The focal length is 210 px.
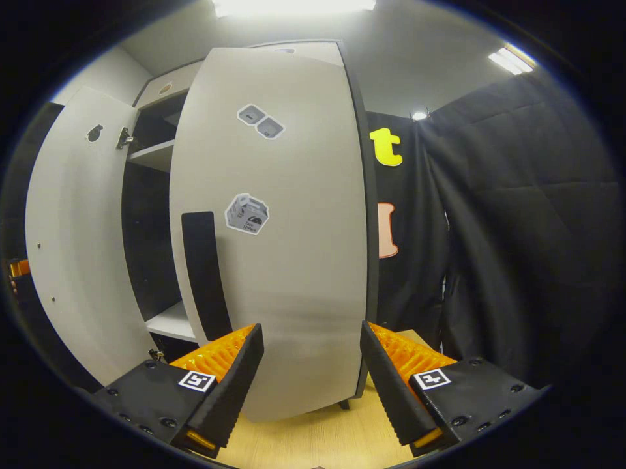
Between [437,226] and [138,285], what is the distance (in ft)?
3.898

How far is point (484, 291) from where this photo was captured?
24.19 inches

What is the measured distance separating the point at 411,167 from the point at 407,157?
6.2 cm

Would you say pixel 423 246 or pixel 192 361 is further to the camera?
pixel 423 246

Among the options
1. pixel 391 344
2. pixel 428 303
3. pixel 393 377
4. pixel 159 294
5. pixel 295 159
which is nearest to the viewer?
pixel 393 377

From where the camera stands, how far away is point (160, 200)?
0.453m

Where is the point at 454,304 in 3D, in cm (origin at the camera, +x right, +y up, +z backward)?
(70.6, -38.8, -79.9)

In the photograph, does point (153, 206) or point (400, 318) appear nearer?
point (153, 206)

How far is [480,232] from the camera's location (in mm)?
669

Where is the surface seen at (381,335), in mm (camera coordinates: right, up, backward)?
(46, -76, -118)

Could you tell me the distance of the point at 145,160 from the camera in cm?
33.7

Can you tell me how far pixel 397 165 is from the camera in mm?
958

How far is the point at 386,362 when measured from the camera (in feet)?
0.280

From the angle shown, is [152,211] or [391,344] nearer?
[391,344]

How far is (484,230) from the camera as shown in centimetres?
64.7

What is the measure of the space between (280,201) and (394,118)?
3.799 ft

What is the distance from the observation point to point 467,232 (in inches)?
29.09

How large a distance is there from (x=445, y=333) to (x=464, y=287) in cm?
29.1

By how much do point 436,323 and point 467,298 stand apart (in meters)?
0.245

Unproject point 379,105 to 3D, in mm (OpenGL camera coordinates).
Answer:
(389, 859, -953)

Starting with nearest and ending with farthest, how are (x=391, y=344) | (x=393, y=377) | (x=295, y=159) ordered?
(x=393, y=377) → (x=391, y=344) → (x=295, y=159)

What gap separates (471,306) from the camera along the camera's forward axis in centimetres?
70.1

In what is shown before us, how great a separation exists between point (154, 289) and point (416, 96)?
164.1 cm
